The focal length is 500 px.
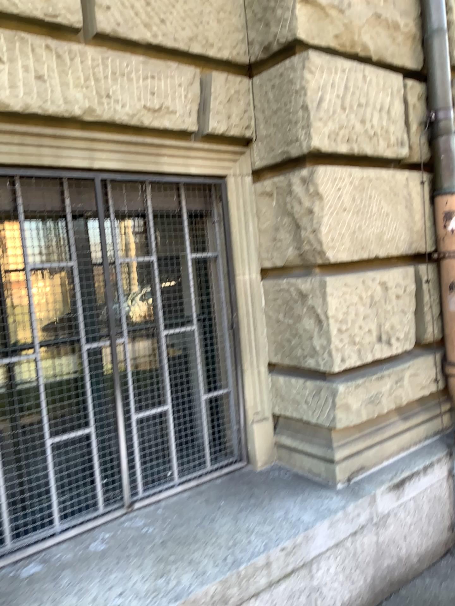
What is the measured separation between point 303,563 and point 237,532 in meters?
0.30

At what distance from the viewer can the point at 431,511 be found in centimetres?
260

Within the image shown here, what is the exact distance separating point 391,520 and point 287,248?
1395mm

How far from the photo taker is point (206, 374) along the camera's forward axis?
2604mm

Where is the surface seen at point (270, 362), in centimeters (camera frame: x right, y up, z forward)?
(23, -34, 260)

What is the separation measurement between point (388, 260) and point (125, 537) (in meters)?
1.81

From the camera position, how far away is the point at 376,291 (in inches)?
99.0

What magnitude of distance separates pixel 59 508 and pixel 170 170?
5.20 ft

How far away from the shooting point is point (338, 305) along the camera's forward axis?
2.33 metres

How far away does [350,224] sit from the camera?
2.42m

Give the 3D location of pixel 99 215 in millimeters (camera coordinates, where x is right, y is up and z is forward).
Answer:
(-568, 362, 2238)

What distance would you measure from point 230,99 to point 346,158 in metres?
0.64

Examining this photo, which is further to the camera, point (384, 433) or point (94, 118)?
point (384, 433)

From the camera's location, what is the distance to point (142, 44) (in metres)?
2.17

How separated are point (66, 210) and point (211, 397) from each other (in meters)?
1.19

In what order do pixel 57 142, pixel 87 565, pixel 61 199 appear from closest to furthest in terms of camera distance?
pixel 87 565 → pixel 57 142 → pixel 61 199

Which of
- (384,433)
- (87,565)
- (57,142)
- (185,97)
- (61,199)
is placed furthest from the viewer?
(384,433)

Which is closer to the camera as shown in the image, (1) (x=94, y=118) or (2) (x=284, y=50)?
(1) (x=94, y=118)

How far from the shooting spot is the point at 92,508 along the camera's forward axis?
2.20 m

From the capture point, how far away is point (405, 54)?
2.70 m

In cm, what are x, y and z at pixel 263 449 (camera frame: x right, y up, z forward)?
(19, -81, 264)

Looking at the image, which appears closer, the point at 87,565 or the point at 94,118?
the point at 87,565

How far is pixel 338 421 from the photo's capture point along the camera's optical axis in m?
2.36
